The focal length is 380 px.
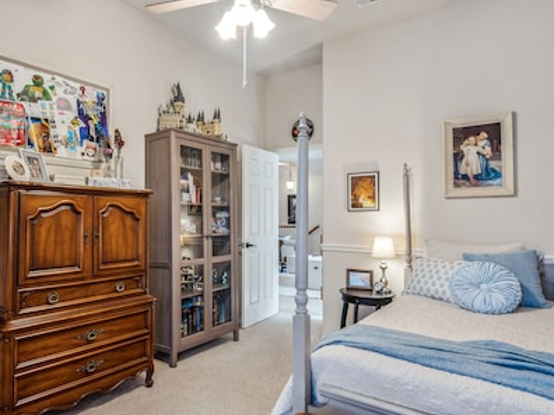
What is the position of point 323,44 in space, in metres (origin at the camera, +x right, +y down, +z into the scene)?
(0.46, -1.72, 4.30)

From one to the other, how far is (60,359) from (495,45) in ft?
13.5

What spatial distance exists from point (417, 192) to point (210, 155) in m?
1.97

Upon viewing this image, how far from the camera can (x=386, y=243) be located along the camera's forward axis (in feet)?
11.8

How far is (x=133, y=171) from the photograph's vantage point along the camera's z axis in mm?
3281

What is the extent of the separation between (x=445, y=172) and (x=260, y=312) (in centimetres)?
247

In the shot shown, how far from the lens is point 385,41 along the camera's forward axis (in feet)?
13.2

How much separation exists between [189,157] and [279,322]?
2292mm

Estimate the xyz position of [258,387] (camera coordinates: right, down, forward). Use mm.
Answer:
(-153, 1354, 2774)

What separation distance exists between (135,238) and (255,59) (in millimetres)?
2829

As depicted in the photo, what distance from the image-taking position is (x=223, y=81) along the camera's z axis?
14.7ft

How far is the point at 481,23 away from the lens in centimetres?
365

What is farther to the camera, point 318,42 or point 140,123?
point 318,42

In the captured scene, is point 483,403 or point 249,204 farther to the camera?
point 249,204

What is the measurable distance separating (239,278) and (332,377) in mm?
2549

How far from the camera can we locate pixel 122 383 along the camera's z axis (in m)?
2.62

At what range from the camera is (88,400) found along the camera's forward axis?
2.39 meters

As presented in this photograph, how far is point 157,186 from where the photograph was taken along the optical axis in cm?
332

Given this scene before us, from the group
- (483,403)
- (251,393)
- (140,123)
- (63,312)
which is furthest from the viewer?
(140,123)

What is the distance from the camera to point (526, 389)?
139cm

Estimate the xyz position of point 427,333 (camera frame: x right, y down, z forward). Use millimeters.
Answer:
(770, 668, 2089)

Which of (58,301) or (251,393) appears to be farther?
(251,393)

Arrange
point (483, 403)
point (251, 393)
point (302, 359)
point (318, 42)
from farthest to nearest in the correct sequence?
point (318, 42) → point (251, 393) → point (302, 359) → point (483, 403)
